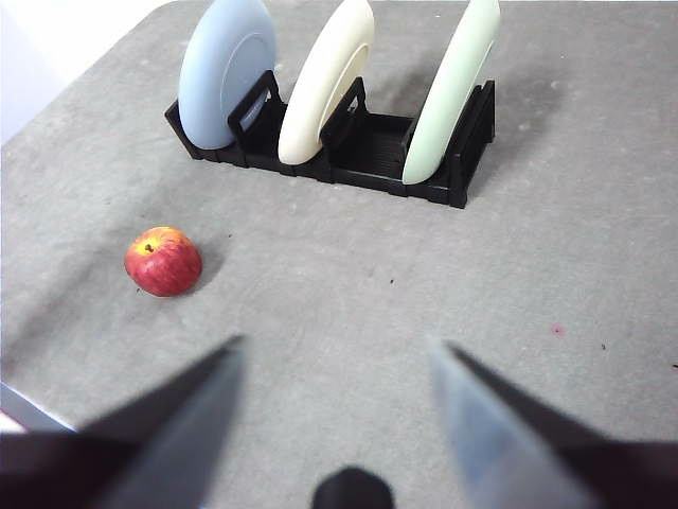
Q1. How wide is the apple where the fingers would close on it?
A1. 79 millimetres

Q2. quick check: the rack or the yellow plate closer to cam?
A2. the yellow plate

Q3. Say how far the rack seen at x=350, y=148 is from the apple seen at x=164, y=262.
A3. 265 millimetres

Q4. I want to know how far the apple is from the camera.
A4. 499 millimetres

